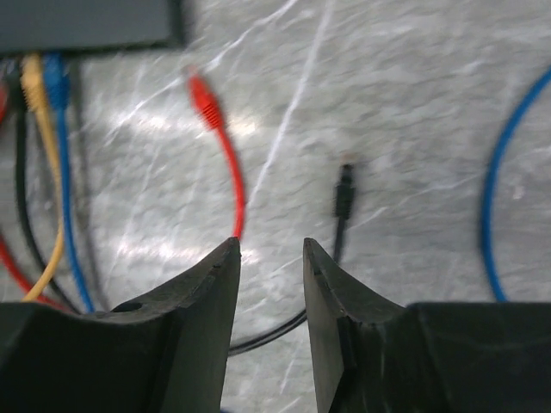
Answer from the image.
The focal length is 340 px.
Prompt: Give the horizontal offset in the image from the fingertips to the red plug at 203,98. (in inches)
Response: 1.8 in left, more or less.

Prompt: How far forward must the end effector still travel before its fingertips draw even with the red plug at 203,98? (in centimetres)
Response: 11.2 cm ahead.

